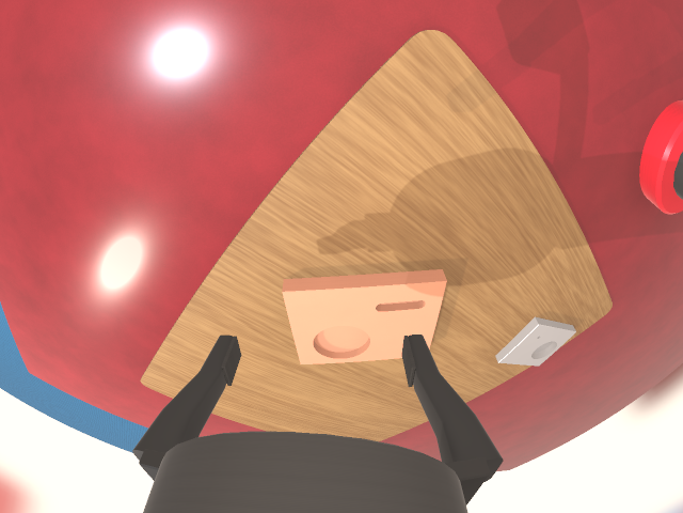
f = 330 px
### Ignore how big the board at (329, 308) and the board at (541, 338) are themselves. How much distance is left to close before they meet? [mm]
88

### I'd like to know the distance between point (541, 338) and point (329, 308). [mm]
207

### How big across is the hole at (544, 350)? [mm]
30

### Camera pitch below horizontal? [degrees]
51

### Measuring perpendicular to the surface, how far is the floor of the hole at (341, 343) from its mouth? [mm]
6

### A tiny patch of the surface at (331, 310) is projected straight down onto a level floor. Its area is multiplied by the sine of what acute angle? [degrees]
90

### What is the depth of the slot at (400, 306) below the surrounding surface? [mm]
6

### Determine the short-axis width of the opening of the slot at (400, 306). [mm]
8

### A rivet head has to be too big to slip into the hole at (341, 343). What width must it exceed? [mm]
43

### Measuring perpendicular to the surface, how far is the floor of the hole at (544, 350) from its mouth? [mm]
8

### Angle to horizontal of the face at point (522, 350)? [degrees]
1

